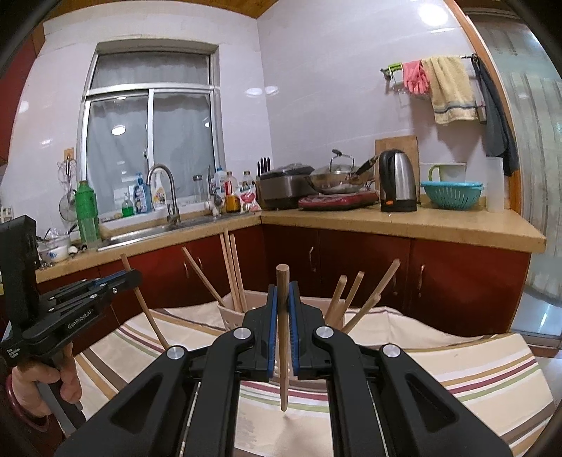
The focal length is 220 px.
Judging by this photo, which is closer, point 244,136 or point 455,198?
point 455,198

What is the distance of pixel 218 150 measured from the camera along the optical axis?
1.525 metres

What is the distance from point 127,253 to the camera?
64.8 centimetres

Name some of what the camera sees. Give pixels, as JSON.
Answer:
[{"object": "striped cloth", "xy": [456, 365]}]

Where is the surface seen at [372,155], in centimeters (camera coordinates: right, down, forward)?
(51.1, -46.0, 108.6)

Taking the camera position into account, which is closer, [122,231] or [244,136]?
[122,231]

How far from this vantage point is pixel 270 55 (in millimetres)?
1442

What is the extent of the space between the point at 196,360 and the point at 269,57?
2.175 metres

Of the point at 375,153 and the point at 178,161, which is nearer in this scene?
the point at 375,153

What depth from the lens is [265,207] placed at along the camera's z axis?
49.87 inches

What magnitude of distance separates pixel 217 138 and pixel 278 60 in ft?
2.907

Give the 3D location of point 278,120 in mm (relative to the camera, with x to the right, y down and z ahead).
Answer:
(-33, -956, 1587)

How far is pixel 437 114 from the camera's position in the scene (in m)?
0.685

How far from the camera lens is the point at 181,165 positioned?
1434 millimetres

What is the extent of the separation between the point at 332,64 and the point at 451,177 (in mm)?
1064

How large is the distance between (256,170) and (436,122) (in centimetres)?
115.3

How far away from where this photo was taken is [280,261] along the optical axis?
1011 millimetres

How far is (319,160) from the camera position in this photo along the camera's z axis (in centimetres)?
139.3
